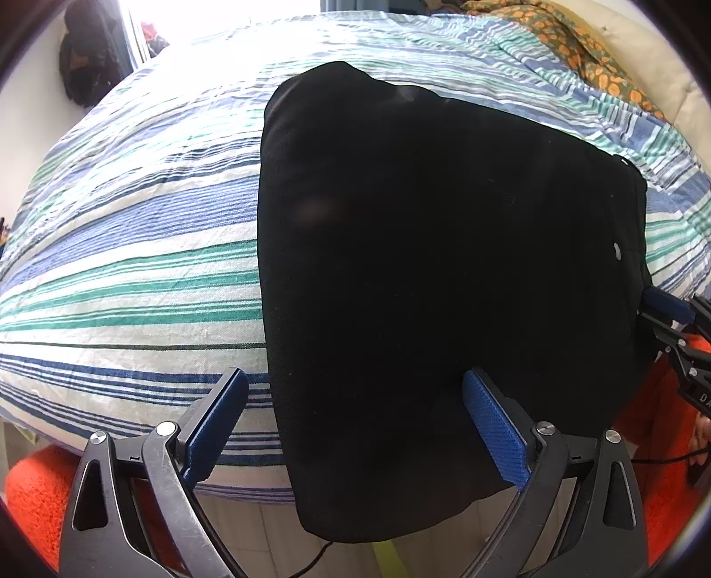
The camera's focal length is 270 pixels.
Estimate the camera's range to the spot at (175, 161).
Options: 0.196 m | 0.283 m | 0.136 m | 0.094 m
0.196 m
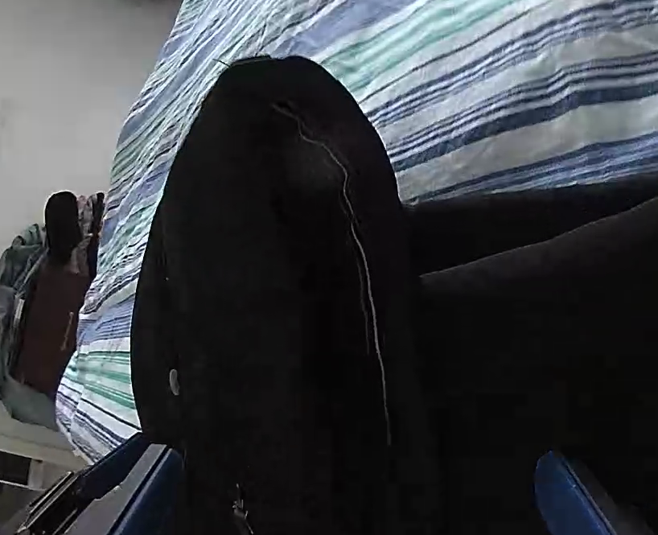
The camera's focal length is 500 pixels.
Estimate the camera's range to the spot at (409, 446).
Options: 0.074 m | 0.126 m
0.126 m
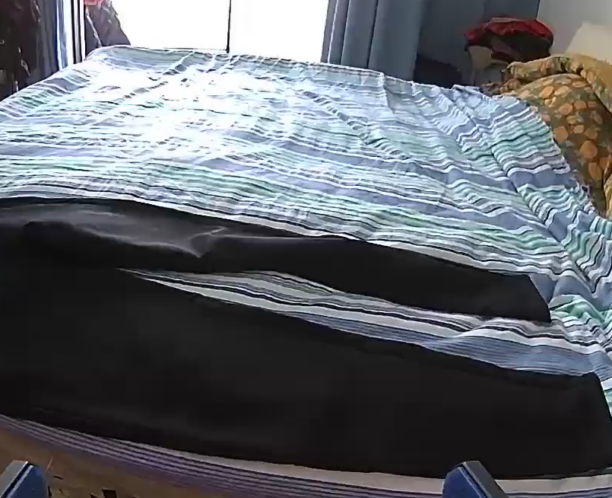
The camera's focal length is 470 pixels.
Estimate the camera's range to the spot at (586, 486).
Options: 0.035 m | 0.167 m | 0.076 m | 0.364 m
0.364 m
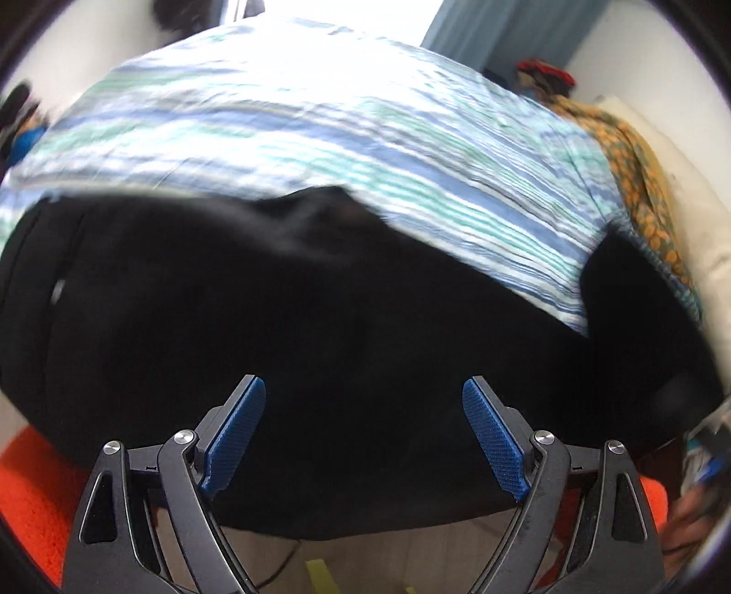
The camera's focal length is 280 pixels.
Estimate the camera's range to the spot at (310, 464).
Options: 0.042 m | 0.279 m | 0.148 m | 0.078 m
0.148 m
